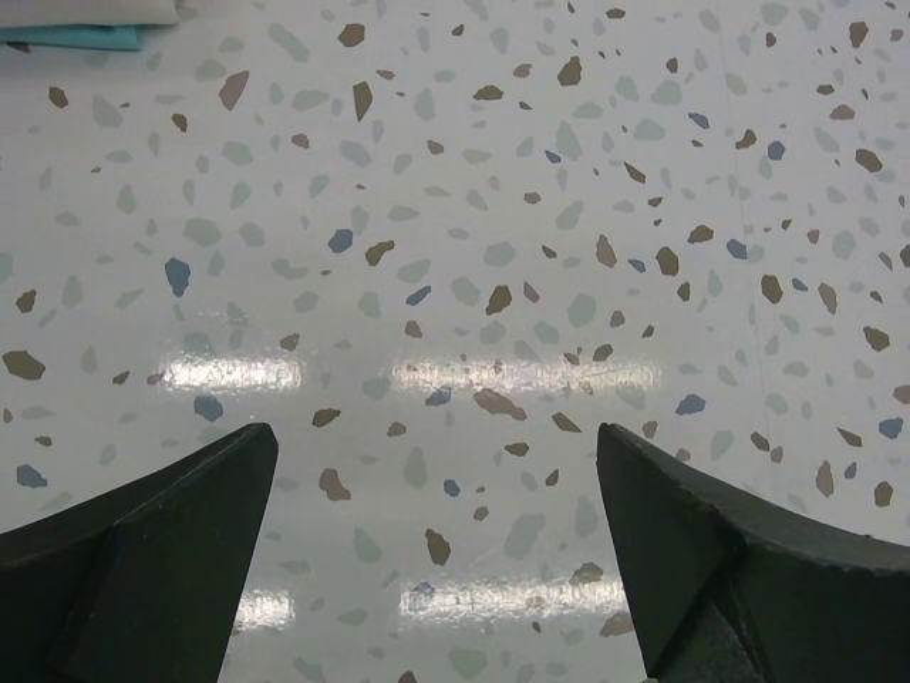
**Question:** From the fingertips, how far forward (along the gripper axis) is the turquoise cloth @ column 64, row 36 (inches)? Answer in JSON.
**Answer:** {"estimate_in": 9.9}

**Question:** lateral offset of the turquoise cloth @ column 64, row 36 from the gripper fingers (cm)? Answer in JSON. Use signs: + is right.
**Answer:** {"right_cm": -21.2}

